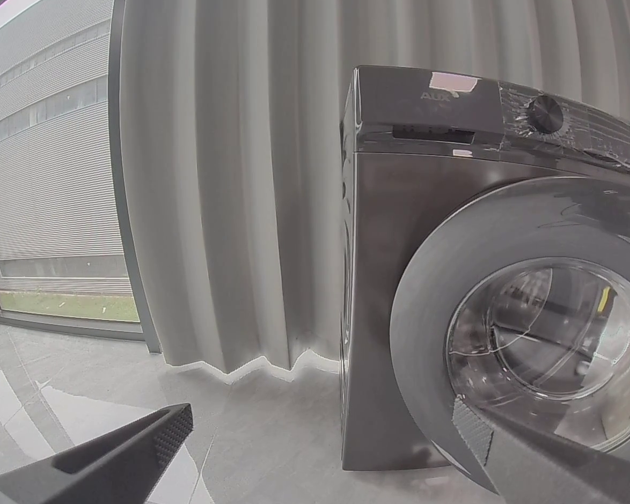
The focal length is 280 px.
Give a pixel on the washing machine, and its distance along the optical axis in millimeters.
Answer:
(376,284), 426 millimeters

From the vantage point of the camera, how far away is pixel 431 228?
395 millimetres

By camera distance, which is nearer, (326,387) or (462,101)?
(462,101)

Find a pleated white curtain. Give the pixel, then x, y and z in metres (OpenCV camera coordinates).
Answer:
(285, 121), at (-0.083, -0.365, 0.740)

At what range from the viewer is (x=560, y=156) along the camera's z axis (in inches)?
13.45

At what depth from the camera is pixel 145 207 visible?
2.595ft

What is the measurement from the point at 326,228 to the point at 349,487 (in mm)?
700

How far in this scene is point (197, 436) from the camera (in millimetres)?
673

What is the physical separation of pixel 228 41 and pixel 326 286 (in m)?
0.80

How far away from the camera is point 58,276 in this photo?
4.009ft

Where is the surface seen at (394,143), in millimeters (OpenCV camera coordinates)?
(109, -151, 365)

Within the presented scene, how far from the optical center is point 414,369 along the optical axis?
42.5 centimetres

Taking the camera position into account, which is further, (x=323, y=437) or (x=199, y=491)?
(x=323, y=437)

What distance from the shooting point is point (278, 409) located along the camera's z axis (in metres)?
0.80

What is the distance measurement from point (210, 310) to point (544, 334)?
0.91 meters

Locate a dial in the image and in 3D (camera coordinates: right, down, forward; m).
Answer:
(545, 115), at (0.347, -0.211, 0.323)

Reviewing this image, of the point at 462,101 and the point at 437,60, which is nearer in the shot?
the point at 462,101

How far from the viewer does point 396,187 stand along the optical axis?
383 millimetres

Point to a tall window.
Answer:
[39,133]

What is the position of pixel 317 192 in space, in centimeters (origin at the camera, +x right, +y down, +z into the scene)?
(0.9, -17.5, 81.1)

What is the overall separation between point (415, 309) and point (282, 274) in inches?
20.10
